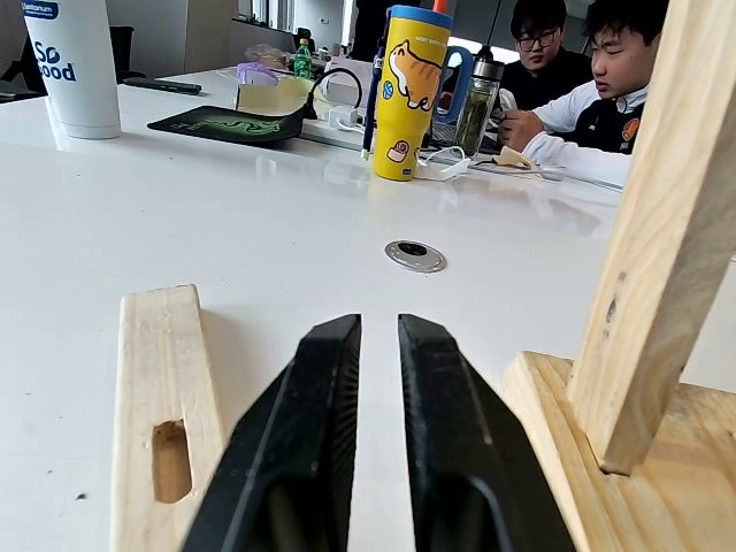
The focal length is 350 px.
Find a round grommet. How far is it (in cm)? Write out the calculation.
Pixel: (418, 258)
Edges: (386, 249), (445, 264)
Apparent span = sqrt((445 - 386)**2 + (264 - 249)**2) = 61 px
Real span ~ 5.6 cm
Distance from the camera = focal length * real span / apparent span = 350 * 5.6 / 61 = 32.1 cm
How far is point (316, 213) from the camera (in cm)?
37.3
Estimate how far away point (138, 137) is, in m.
0.480
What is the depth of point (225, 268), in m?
0.256
